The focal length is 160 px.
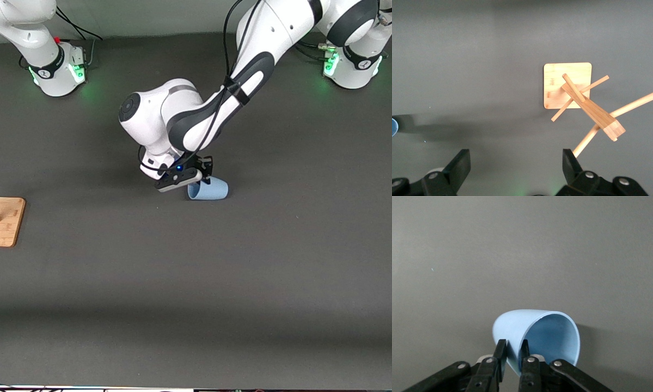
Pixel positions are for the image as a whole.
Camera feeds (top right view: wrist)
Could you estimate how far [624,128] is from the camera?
0.599 metres

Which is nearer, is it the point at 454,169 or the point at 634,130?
the point at 454,169

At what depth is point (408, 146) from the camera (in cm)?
64.5

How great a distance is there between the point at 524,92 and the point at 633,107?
1.228ft

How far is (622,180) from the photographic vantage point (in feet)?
0.317

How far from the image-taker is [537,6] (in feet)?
1.642

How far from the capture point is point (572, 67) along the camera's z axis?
53.7cm

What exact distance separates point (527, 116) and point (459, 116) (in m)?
0.263

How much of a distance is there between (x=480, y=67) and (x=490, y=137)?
0.274 meters

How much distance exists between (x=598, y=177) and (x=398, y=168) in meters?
0.854

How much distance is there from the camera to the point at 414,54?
21.66 inches

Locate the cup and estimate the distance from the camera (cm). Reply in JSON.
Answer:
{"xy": [393, 127], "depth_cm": 59.0}

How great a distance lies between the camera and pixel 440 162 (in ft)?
2.162

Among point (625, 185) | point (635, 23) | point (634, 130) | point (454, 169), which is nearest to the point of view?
point (625, 185)

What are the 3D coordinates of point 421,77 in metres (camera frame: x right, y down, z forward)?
(-0.372, -0.076, 0.571)

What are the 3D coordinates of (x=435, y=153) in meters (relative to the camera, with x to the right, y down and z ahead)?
(-0.366, 0.227, 0.649)

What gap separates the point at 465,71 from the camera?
1.838 ft

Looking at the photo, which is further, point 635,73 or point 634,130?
point 634,130
